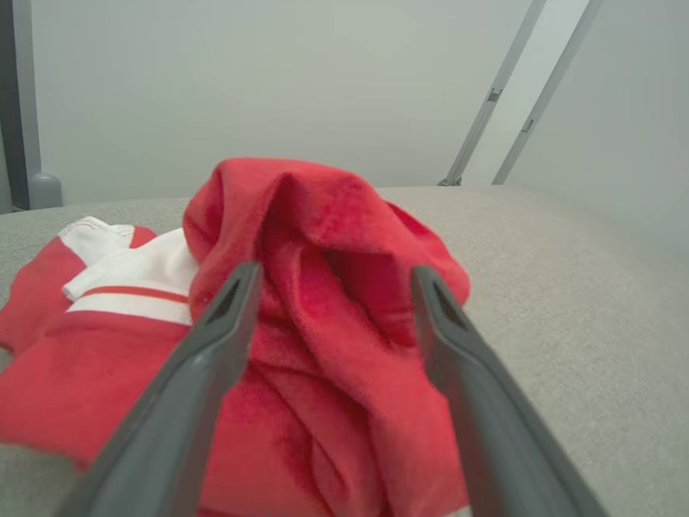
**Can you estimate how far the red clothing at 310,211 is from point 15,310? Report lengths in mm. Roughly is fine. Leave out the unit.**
161

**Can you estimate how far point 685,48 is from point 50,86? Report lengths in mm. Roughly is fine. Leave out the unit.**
1040

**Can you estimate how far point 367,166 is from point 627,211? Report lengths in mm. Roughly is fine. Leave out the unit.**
560

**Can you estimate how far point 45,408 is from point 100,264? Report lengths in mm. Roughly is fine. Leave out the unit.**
70

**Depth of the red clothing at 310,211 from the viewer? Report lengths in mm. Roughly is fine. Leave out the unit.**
115

